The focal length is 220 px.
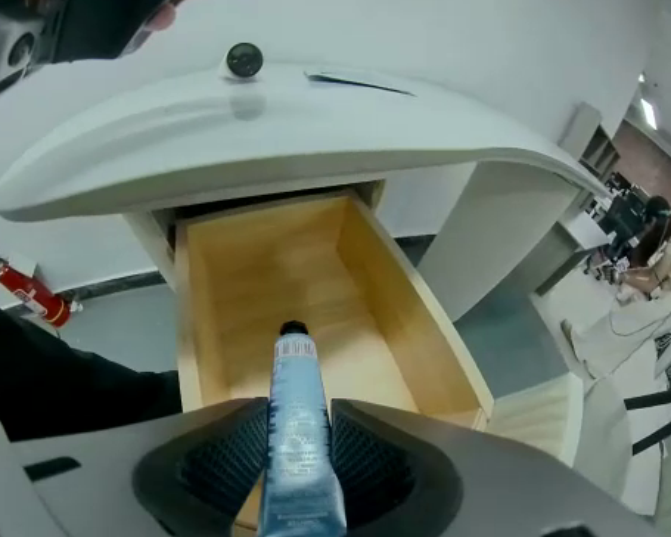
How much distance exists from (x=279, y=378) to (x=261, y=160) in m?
0.100

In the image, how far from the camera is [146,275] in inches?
30.46

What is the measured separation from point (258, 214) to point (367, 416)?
0.228 metres

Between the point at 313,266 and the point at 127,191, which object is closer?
the point at 127,191

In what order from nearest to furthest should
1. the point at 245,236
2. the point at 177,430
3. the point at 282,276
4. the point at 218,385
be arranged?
the point at 177,430, the point at 218,385, the point at 245,236, the point at 282,276

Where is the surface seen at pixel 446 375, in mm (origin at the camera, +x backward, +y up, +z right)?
(-181, -93, 102)

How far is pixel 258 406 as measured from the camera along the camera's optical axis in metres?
0.089

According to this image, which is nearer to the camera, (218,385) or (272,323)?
(218,385)

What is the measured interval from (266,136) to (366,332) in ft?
0.808

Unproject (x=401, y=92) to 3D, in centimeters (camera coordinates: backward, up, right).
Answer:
(-22.4, 20.3, 8.2)

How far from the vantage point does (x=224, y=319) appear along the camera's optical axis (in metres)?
0.250

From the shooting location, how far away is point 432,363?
19.6cm

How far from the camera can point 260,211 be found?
24.1 cm

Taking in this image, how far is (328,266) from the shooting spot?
32.9 centimetres

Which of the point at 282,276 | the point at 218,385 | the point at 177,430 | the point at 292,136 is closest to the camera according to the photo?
the point at 177,430

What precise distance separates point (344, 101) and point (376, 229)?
13.7 centimetres

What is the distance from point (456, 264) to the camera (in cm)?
71.5

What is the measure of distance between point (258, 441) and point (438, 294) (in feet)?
2.808

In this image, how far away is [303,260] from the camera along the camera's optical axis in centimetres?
32.6

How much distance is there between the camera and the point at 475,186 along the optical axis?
1.911 ft

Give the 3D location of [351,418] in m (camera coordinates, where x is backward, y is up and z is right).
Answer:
(-0.080, -0.061, 0.008)

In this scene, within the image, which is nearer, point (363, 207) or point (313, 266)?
point (363, 207)

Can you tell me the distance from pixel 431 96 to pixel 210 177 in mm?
336
